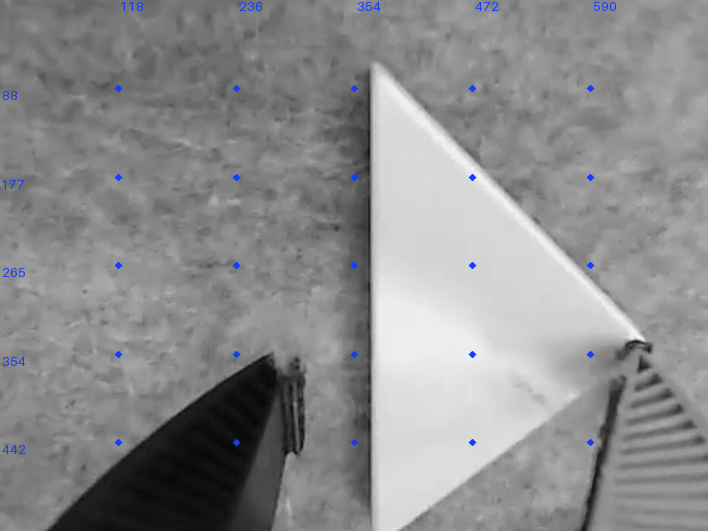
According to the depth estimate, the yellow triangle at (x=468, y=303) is 4.6 in from the camera.
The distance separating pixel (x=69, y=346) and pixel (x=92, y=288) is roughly 0.5 in.
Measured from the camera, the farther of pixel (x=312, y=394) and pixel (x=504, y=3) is pixel (x=312, y=394).
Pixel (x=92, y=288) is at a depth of 4.8 in.
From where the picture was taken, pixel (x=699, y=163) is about 4.4 in away.
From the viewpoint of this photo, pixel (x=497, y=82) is 4.2 in away.
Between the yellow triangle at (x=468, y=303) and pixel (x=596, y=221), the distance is 1.0 in.
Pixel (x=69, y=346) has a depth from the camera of 5.0 in.
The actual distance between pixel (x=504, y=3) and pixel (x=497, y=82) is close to 0.4 in.
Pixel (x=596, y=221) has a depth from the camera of 4.5 in.
